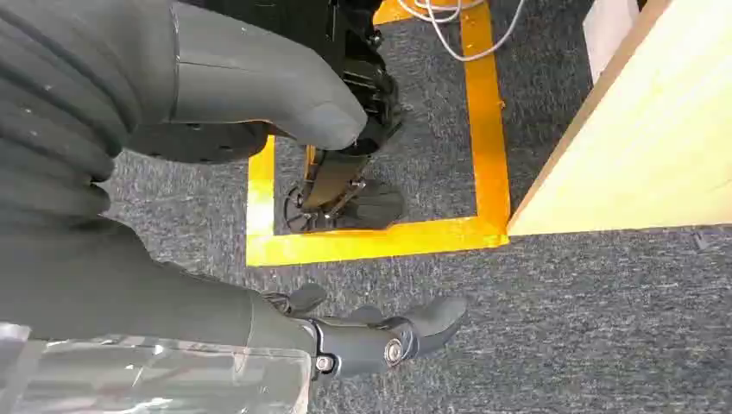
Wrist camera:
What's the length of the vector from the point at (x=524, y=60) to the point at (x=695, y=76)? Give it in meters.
Approximately 0.537 m.
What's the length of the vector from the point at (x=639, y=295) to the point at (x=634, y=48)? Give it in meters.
Approximately 0.523 m.
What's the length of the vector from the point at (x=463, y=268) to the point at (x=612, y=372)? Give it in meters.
Approximately 0.255 m.
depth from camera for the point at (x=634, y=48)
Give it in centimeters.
I'd estimate 17.0 cm.
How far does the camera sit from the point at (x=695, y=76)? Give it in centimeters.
18.9 cm.
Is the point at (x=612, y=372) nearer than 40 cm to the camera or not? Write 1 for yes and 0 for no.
0
